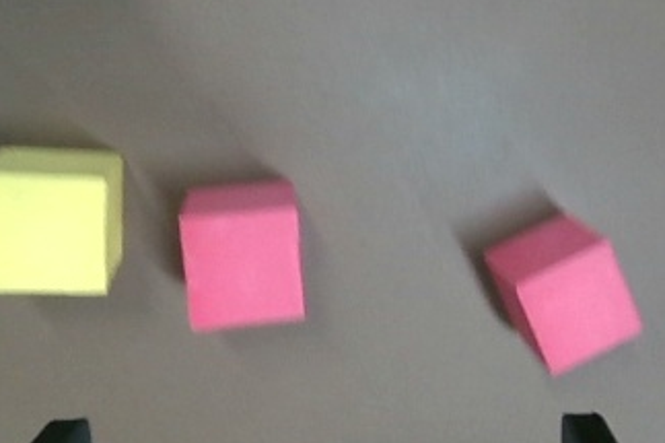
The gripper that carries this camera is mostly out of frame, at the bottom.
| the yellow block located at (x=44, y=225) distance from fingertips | 27cm |
